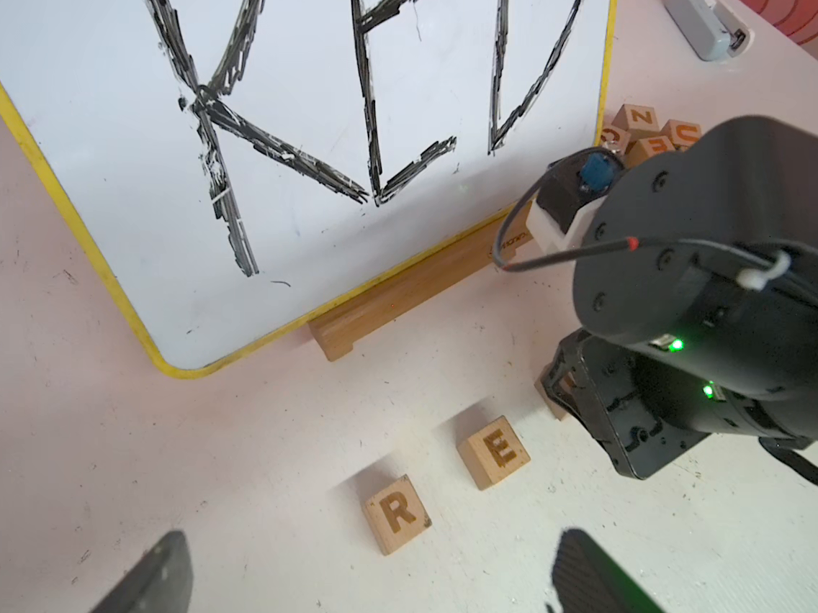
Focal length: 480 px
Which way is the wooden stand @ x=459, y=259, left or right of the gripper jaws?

Right

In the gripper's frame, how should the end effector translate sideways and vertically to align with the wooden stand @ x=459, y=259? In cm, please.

6.1 cm to the right, then 5.0 cm down

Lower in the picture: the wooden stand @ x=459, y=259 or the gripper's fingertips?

The gripper's fingertips

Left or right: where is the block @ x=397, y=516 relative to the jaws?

Right

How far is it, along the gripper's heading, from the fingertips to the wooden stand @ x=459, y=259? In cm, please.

Approx. 25.2 cm

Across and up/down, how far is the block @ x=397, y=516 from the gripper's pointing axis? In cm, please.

1.4 cm to the right, then 15.3 cm down

